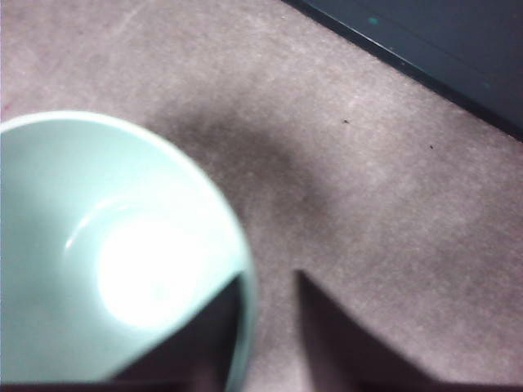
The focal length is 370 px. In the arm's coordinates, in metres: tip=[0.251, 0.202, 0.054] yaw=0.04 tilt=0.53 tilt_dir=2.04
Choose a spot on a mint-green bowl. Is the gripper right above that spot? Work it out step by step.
Mint-green bowl: at (122, 240)
Spot straight below the gripper: (286, 274)
Error right in the image: about -0.073 m
Error up in the image: about 0.013 m
Image right, in the arm's axes = (cos(yaw), sin(yaw)) = (cos(0.04), sin(0.04)) = (0.999, 0.040)
Image up, in the arm's axes = (-sin(yaw), cos(yaw)) = (-0.040, 0.999)
Move = error right * image right + error up * image up = -0.073 * (0.999, 0.040) + 0.013 * (-0.040, 0.999) = (-0.073, 0.010) m
Target = tip + move = (0.251, 0.202) + (-0.073, 0.010) = (0.178, 0.212) m
Length of the move = sqrt((-0.073)^2 + 0.010^2) = 0.074 m
Lined up (within 0.02 m)? 0.074 >= 0.02, so no
